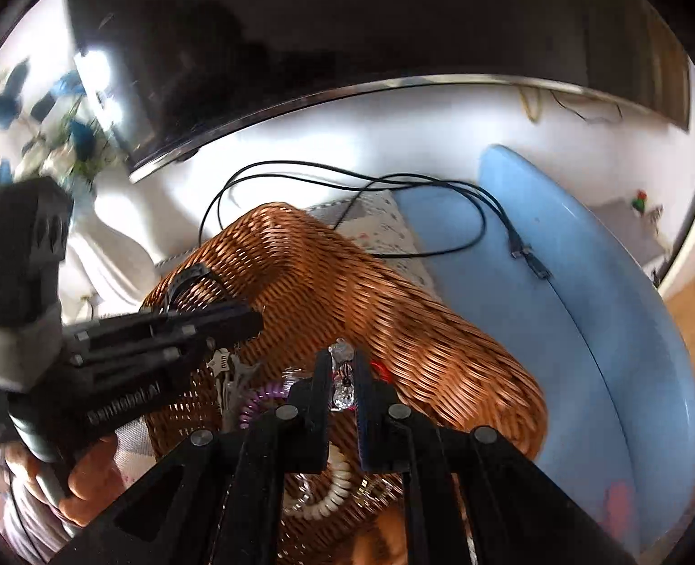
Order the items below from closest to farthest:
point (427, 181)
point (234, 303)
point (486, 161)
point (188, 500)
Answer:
point (188, 500), point (234, 303), point (486, 161), point (427, 181)

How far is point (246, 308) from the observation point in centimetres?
15.8

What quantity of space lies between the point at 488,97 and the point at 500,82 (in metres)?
0.125

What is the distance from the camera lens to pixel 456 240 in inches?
10.69

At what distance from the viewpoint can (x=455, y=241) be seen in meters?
0.271

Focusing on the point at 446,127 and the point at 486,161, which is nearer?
the point at 486,161

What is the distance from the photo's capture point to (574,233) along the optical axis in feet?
0.542

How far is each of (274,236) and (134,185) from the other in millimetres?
245

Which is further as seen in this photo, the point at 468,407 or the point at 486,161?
the point at 486,161

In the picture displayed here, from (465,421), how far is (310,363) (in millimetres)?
114

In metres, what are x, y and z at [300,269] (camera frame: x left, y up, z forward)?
(0.044, 0.012, 0.260)

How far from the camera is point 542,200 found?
19.9 cm

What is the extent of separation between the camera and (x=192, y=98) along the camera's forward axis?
0.524 feet

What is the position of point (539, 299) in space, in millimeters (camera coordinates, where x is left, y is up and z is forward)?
(-168, -14, 202)

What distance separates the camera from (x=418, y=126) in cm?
30.2

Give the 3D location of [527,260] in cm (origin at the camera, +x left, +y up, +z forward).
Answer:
(-17.4, 2.2, 22.9)

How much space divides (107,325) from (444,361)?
0.636ft

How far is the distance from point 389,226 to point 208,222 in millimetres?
252

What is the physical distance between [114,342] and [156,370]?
2.64 inches

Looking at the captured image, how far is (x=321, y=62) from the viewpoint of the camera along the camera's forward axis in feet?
0.522

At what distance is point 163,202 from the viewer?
1.047ft

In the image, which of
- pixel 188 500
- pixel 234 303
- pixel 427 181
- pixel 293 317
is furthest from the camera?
pixel 427 181
